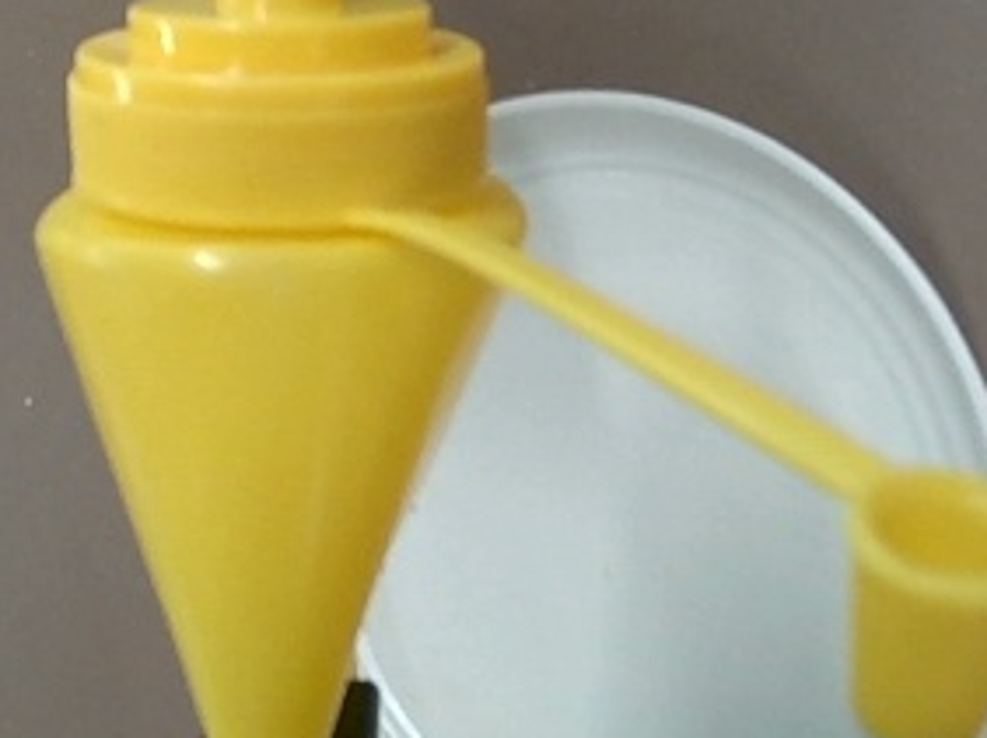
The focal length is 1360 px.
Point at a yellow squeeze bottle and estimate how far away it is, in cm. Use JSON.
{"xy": [271, 351], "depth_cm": 11.4}
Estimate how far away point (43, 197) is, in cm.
45.8
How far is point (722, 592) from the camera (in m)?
0.300
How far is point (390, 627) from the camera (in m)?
0.351
